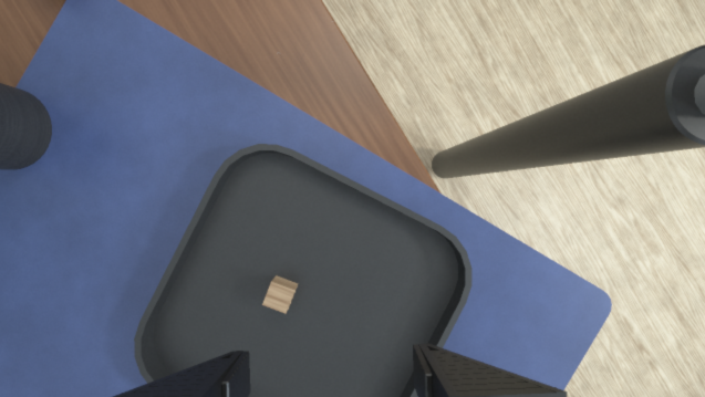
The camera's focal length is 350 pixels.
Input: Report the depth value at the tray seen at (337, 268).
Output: Roughly 31.9 centimeters from the viewpoint.
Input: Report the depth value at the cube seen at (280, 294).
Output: Roughly 29.7 centimeters from the viewpoint.
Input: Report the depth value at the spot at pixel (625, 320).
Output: Roughly 116.3 centimeters from the viewpoint.
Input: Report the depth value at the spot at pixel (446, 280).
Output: Roughly 32.2 centimeters from the viewpoint.
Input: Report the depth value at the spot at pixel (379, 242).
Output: Roughly 31.9 centimeters from the viewpoint.
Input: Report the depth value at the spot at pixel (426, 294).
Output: Roughly 32.1 centimeters from the viewpoint.
